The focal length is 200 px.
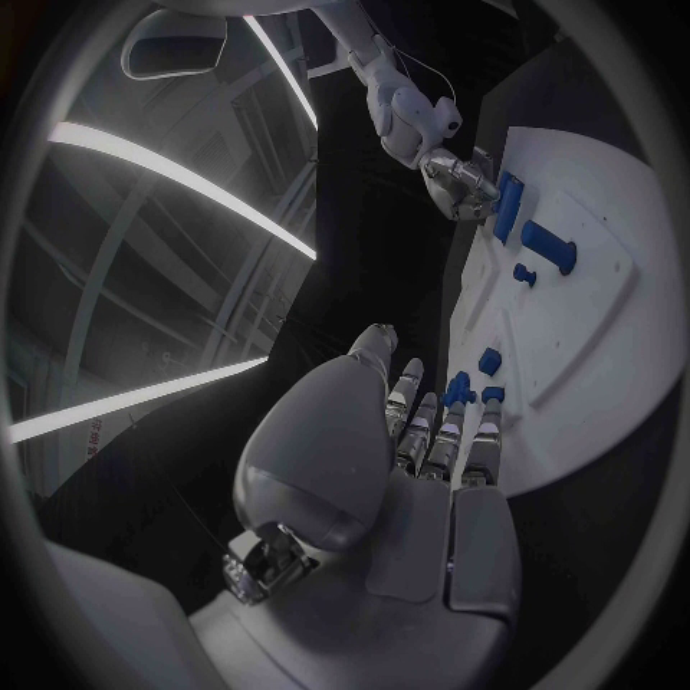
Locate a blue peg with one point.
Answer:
(459, 390)

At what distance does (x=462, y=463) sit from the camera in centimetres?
17.1
